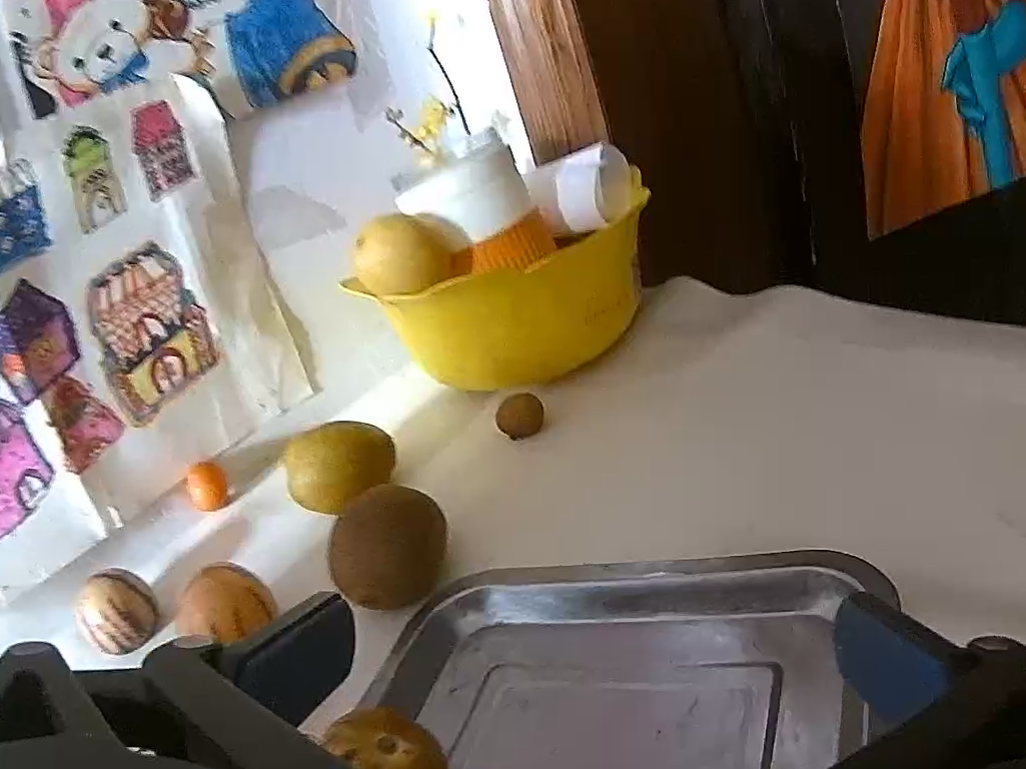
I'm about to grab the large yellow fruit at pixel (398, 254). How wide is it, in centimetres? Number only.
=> 5.7
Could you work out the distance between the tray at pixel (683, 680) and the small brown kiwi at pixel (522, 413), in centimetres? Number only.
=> 21.9
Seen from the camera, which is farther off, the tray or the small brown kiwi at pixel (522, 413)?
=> small brown kiwi
